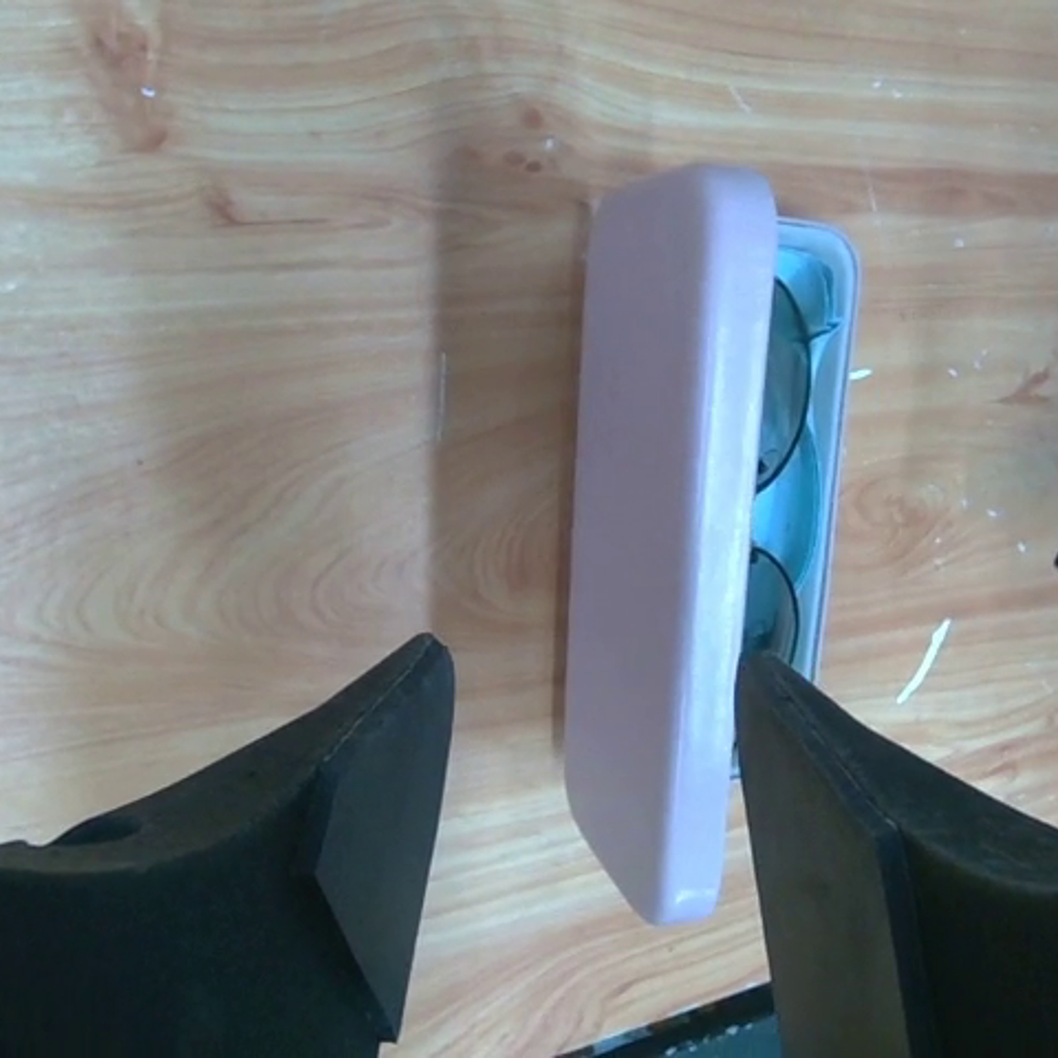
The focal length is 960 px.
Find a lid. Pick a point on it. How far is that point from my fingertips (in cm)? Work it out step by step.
Where the fingertips would meet: pixel (587, 657), depth ≈ 14.9 cm
Lid: pixel (682, 236), depth ≈ 18.1 cm
Forward = object depth - fingertip depth = 18.1 - 14.9 = 3.2 cm
Right of the fingertips ≈ 1.8 cm
Down from the fingertips ≈ -7.6 cm
Straight-line distance = √(forward² + right² + down²) = √(3.2² + 1.8² + (-7.6)²) = 8.4 cm
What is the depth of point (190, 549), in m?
0.225
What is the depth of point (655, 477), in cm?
19.5
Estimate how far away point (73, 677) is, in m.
0.220
